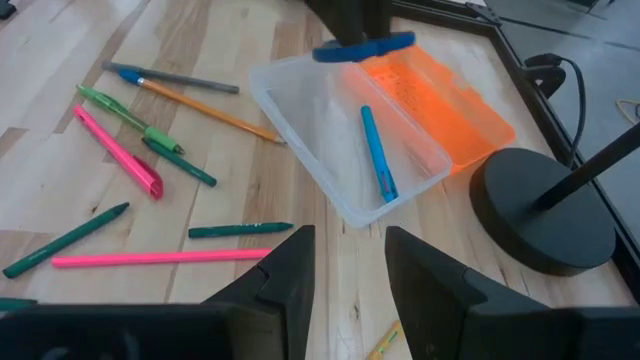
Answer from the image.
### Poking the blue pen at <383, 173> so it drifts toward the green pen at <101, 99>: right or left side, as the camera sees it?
Right.

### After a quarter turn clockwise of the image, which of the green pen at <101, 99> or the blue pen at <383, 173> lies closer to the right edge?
The green pen.

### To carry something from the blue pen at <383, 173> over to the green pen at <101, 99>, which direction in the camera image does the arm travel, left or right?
Left.

